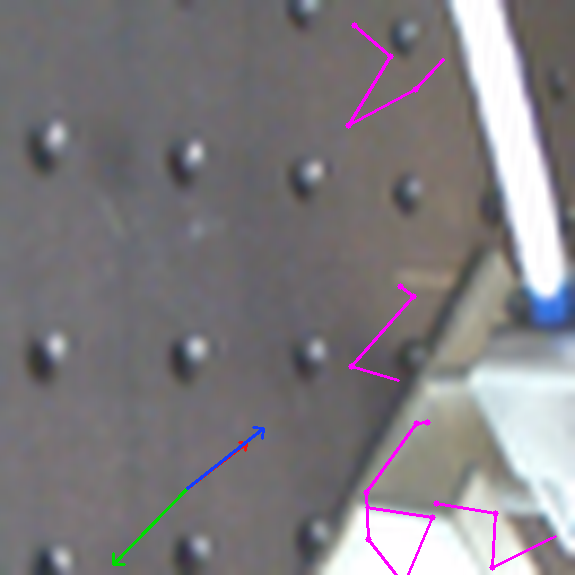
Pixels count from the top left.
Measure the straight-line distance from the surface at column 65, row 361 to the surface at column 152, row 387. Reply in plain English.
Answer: 0.6 in
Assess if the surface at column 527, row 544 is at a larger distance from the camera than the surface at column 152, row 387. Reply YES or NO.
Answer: YES
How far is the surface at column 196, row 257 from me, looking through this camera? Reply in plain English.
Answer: The depth is 6.1 in.
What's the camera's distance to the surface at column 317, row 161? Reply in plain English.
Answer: Maybe 6.7 in.
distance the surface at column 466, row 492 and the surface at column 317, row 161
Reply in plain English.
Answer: Just about 2.1 in.
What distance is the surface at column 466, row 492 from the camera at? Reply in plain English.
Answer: It's roughly 5.8 in from the lens.
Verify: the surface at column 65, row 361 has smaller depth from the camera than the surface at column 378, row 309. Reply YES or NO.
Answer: YES
